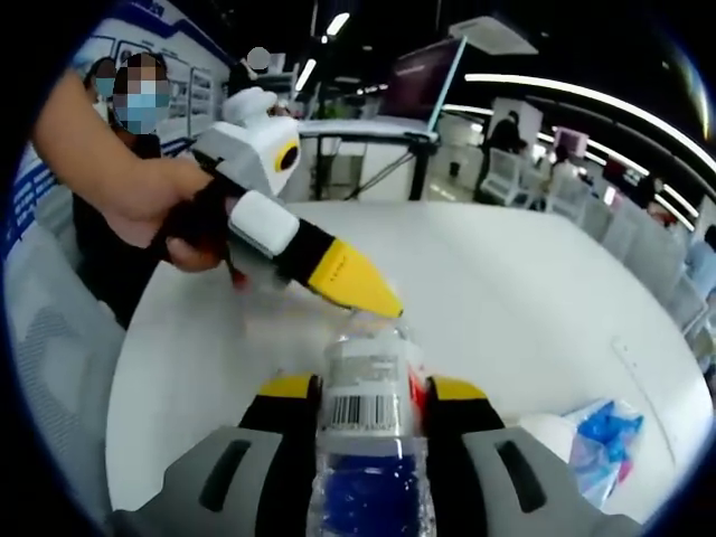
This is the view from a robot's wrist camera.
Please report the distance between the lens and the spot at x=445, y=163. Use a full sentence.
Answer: From the lens, the spot at x=445, y=163 is about 3838 mm away.
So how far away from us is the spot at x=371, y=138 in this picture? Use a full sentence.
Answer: As far as I can tell, the spot at x=371, y=138 is 375 mm from the camera.
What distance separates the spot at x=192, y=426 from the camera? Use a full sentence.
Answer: Seen from the camera, the spot at x=192, y=426 lies at a depth of 100 mm.
